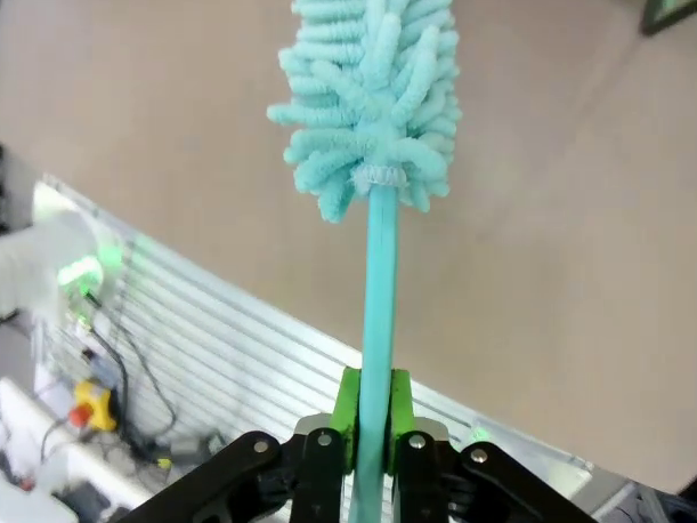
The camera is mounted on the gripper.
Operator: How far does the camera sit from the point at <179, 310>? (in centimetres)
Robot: About 58.7 centimetres
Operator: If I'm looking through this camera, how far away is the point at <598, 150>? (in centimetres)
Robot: About 29.8 centimetres
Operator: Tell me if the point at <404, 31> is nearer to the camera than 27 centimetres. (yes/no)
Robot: Yes
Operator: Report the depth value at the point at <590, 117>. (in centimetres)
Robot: About 29.2 centimetres
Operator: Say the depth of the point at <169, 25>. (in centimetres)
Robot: About 34.1 centimetres
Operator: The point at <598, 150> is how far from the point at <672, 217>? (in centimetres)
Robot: About 10.0 centimetres
